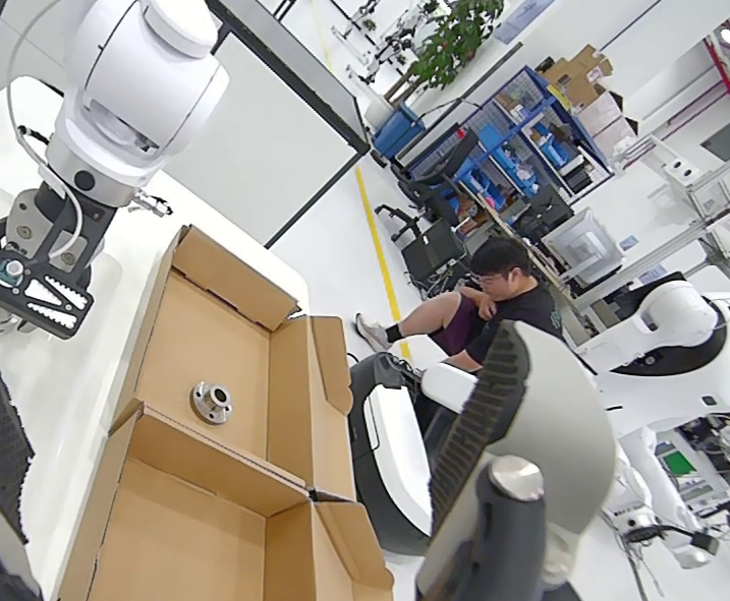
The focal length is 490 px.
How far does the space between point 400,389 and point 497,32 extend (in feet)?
14.604

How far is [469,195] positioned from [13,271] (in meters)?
4.445

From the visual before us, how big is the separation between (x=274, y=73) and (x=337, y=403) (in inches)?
26.09

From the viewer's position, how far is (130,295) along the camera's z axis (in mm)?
570

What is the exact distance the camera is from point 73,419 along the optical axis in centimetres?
41.0

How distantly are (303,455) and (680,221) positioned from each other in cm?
575.0

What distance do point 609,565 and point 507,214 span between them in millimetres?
2890

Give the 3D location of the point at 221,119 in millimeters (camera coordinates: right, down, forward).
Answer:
(-309, -384, 1027)

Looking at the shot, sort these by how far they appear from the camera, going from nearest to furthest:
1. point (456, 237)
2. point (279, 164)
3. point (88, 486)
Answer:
point (88, 486), point (279, 164), point (456, 237)

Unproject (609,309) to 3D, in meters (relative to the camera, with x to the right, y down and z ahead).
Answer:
(2.174, 0.092, 4.926)

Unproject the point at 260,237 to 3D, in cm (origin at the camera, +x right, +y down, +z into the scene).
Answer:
(-26.8, -15.7, 120.2)

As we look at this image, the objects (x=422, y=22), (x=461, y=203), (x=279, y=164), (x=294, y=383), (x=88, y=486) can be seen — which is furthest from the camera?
(x=422, y=22)

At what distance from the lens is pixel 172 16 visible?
0.299 metres

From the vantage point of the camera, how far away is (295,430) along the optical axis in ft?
1.974

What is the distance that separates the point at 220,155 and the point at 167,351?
2.112 ft

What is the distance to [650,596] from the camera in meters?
3.902

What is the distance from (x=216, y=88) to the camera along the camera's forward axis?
0.339m

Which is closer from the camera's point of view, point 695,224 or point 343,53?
point 695,224

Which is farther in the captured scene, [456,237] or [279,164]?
[456,237]

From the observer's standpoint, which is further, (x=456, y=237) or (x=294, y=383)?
(x=456, y=237)

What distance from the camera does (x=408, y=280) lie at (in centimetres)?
419.1

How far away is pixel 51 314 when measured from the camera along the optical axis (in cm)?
29.8

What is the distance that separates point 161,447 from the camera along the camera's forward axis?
1.412 ft
